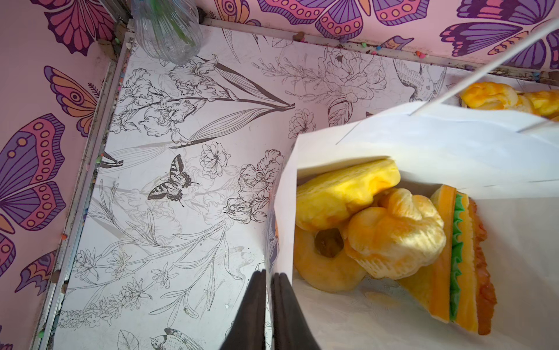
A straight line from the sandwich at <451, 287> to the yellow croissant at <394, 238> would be 7.2 cm long.
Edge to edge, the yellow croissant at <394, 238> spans 7.6 cm.
